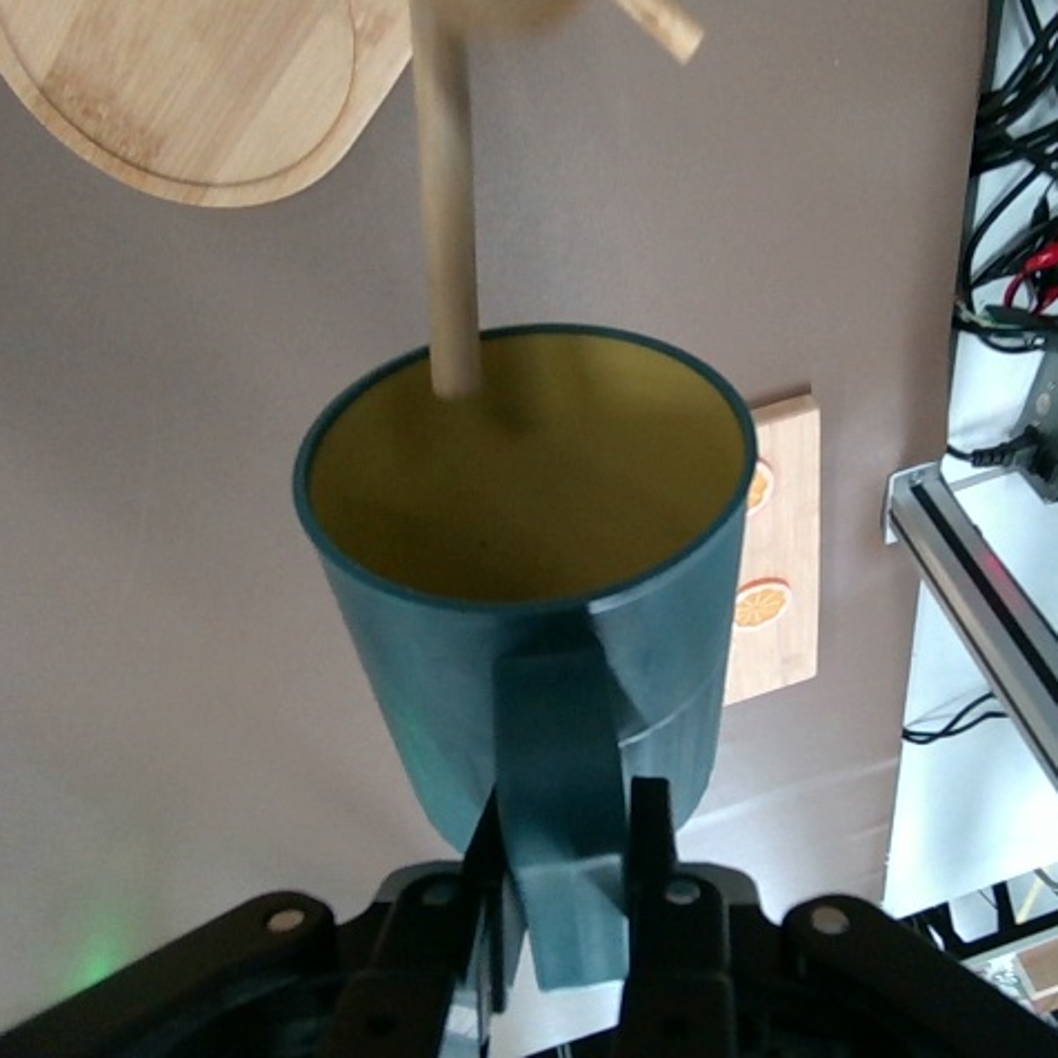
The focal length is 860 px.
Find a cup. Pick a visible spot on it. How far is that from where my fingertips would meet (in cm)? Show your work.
Where the fingertips would meet: pixel (579, 860), depth: about 16.4 cm
Cup: pixel (416, 683), depth: about 13.9 cm
Ahead = object depth - fingertip depth = 13.9 - 16.4 = -2.5 cm
Right of the fingertips: about -2.5 cm
Down from the fingertips: about -3.8 cm
Straight-line distance = sqrt(ahead^2 + right^2 + down^2) = sqrt((-2.5)^2 + (-2.5)^2 + (-3.8)^2) = 5.2 cm
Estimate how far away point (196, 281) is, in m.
0.395
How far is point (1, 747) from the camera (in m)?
0.585
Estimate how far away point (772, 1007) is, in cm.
10.7
